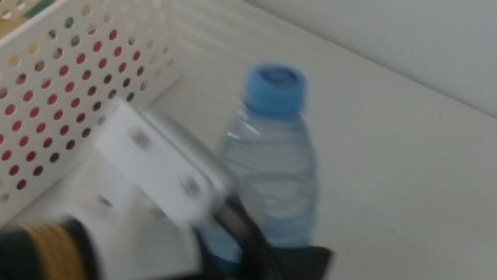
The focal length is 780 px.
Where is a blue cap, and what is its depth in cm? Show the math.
Position in the image: (275, 84)
Opposite edges: (245, 91), (304, 91)
Span in pixels = 304 - 245 = 59 px
Physical span ~ 2.9 cm
Distance from the camera = focal length * physical span / span in pixels = 780 * 2.9 / 59 = 38.3 cm
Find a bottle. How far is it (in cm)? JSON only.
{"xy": [266, 152], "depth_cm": 40.5}
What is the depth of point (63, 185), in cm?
59.6
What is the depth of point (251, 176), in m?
0.416
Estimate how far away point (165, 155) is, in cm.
35.0
